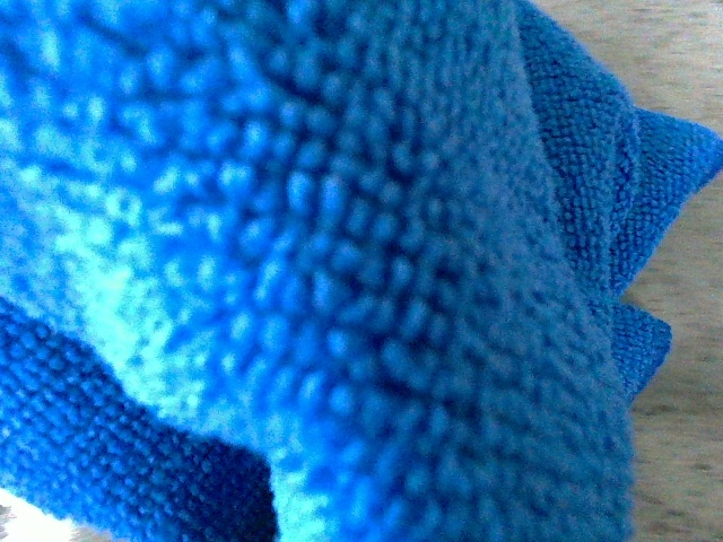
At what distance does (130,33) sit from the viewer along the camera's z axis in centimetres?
3.7

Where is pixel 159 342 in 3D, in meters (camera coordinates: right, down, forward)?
(-0.019, 0.006, 0.043)

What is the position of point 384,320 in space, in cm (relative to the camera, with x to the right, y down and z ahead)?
(0.2, 0.4, 4.3)

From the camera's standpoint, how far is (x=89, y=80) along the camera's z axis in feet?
0.12

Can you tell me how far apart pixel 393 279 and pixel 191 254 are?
1.9cm

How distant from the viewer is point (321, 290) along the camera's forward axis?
0.134ft

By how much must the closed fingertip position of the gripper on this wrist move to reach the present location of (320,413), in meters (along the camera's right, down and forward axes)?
(-0.012, -0.010, -0.060)

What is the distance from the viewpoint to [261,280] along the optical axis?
0.04 m

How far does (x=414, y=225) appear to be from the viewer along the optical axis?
0.150 feet

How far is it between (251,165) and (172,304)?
0.01 metres

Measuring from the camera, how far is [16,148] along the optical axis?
38mm

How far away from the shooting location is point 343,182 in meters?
0.04

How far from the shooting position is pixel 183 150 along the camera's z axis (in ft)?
0.12

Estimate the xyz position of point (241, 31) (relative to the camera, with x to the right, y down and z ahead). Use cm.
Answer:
(-1.0, -2.1, 3.8)

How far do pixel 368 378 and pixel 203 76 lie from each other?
0.03m

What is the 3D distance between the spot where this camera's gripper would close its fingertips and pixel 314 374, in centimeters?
6.2

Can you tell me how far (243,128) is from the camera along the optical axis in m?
0.04

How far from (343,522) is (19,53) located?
0.156 feet
